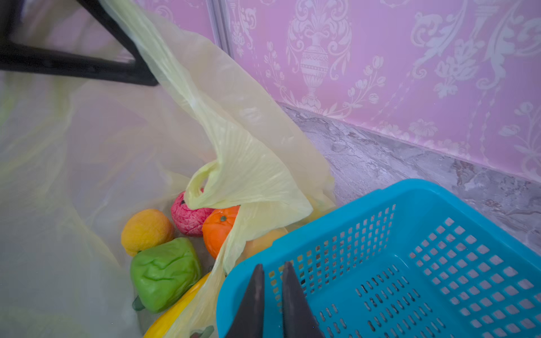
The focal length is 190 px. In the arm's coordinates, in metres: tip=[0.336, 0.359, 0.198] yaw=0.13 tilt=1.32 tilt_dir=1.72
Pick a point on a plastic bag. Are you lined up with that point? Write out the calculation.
Plastic bag: at (248, 175)
Spot straight below the gripper: below the picture
Offset right in the picture: about -0.014 m
Offset up in the picture: about 0.057 m
Picture right, in the arm's axes = (cos(yaw), sin(yaw)) = (cos(0.13), sin(0.13)) = (0.992, 0.130)
Picture up, in the arm's axes = (-sin(yaw), cos(yaw)) = (-0.130, 0.992)
Move = offset right * picture right + offset up * picture up = -0.014 * (0.992, 0.130) + 0.057 * (-0.130, 0.992) = (-0.021, 0.055) m
Goal = tip + move = (0.336, 0.359) + (-0.021, 0.055) = (0.315, 0.414) m
Distance to move = sqrt((-0.021)^2 + 0.055^2) = 0.059 m
Lined up (within 0.02 m)? 0.059 >= 0.02, so no
